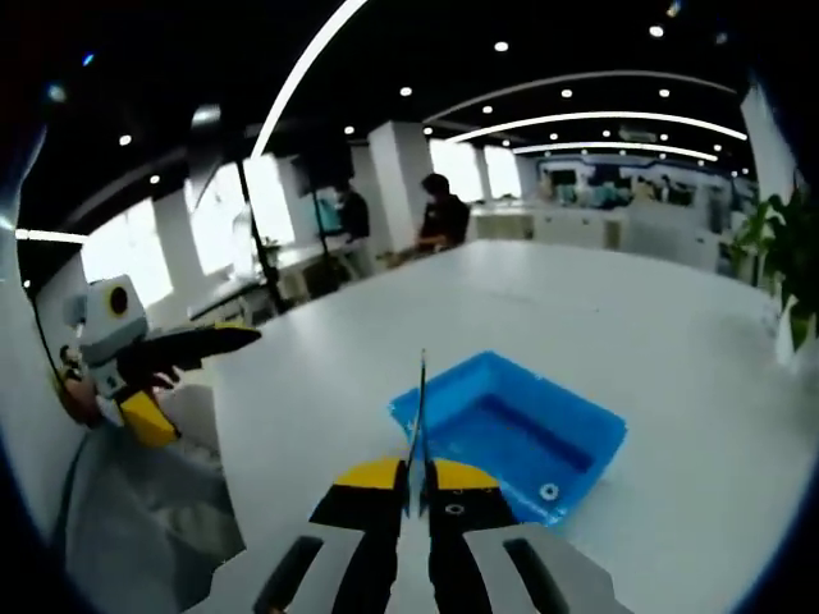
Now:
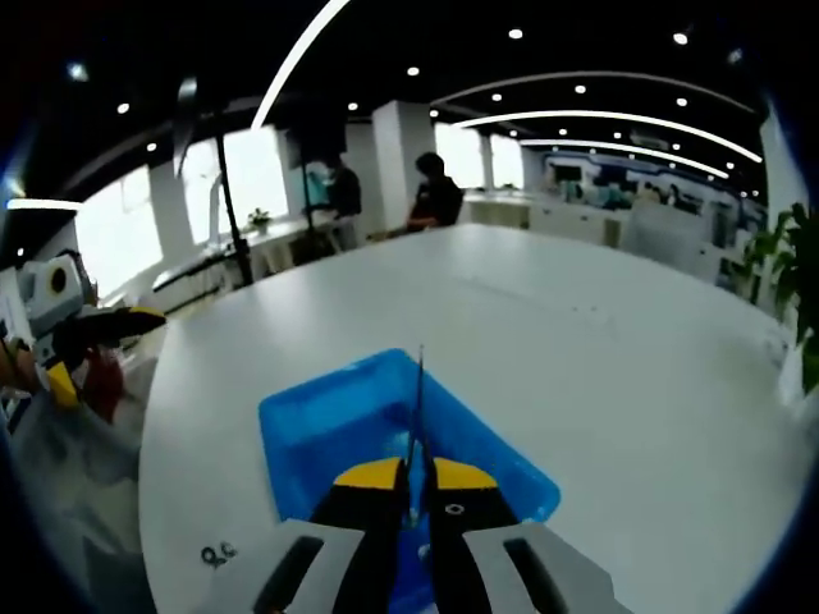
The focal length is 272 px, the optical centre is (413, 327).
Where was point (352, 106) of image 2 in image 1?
[348, 130]
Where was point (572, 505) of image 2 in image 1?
[624, 445]
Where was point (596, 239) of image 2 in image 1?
[599, 243]
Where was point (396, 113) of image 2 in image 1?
[391, 133]
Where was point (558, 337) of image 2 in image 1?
[586, 332]
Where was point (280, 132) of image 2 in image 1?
[282, 160]
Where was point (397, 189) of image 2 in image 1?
[400, 209]
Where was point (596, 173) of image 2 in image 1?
[591, 173]
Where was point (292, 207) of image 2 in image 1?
[300, 234]
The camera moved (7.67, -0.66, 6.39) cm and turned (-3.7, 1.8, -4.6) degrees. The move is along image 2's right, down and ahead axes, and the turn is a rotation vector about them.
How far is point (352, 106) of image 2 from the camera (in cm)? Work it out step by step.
Match in image 1: (348, 130)
Lens distortion: too large to triangulate
Depth ≈ 319.5 cm
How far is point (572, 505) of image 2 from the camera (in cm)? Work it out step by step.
Match in image 1: (624, 445)
Lens distortion: too large to triangulate
Depth ≈ 13.2 cm
